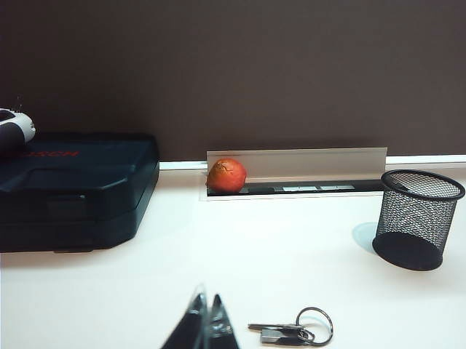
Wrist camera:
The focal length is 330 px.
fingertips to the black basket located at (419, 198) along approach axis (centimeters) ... 24.6
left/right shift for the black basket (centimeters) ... 20.6 to the right
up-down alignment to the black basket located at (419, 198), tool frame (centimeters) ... 12.0 down
